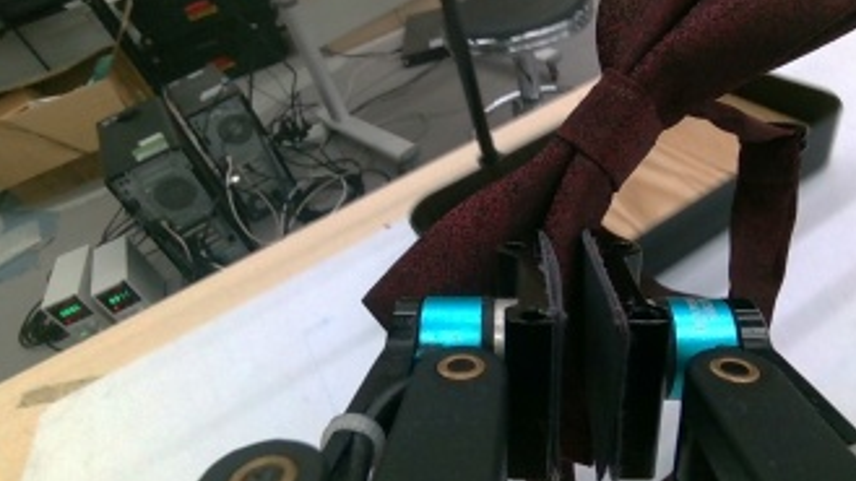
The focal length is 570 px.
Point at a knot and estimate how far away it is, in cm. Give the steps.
Position in the image: (612, 128)
Edges: (589, 158), (642, 91)
Size in the image = sqrt((642 - 589)^2 + (158 - 91)^2) = 85 px
True size ≈ 1.4 cm
Distance = focal length * true size / size in the image = 570 * 1.4 / 85 = 9.4 cm
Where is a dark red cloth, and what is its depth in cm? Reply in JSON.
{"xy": [719, 9], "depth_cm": 8.6}
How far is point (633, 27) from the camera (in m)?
0.093
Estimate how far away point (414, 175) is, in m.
0.385
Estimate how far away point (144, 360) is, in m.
0.287
